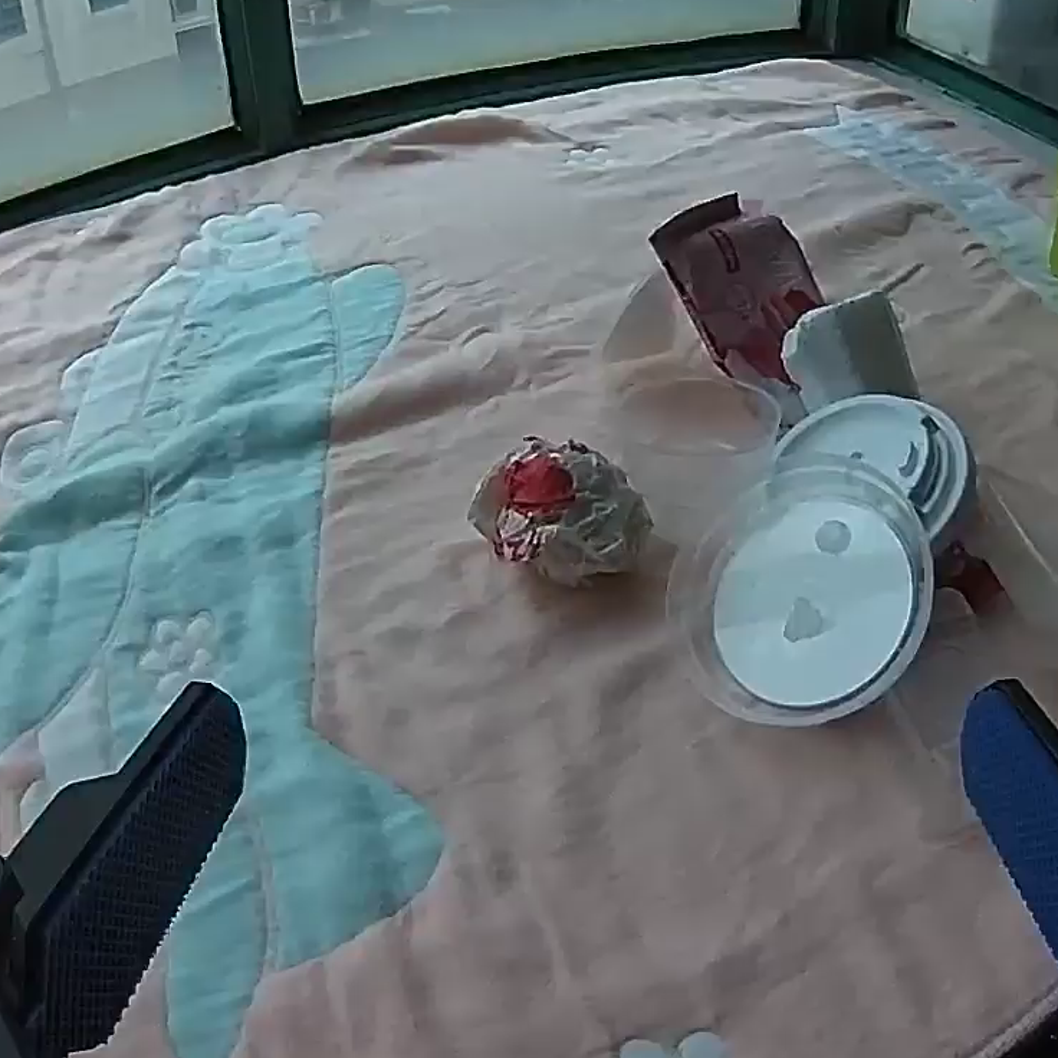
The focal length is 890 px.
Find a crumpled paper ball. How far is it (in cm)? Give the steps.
Location: (561, 509)
Opposite edges: (539, 571), (589, 447)
Apparent size = √((589 - 539)² + (571 - 447)²) = 134 px
True size ≈ 4.9 cm
Distance = focal length × true size / apparent size = 890 × 4.9 / 134 = 32.5 cm
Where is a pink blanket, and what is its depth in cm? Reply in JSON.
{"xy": [452, 828], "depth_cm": 26.1}
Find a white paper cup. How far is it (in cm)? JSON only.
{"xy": [848, 350], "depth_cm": 37.3}
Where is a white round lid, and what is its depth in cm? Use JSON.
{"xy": [868, 454], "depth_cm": 32.7}
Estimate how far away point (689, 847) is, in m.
0.256
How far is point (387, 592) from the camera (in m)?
0.337
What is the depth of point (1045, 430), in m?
0.408
